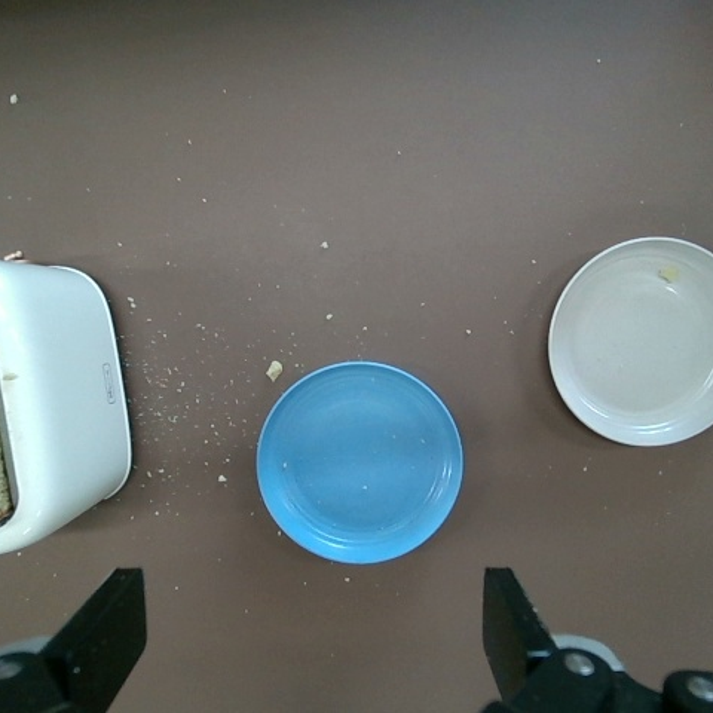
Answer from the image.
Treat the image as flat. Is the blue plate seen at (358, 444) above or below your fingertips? Above
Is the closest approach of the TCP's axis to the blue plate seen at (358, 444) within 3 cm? No
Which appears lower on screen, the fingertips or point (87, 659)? Point (87, 659)
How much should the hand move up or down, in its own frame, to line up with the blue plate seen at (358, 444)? Down 5.4 cm
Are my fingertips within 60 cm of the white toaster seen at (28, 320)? Yes
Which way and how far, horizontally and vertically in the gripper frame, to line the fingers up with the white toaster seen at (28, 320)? Left 22.8 cm; up 7.1 cm
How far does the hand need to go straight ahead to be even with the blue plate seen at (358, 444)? ~40.1 cm
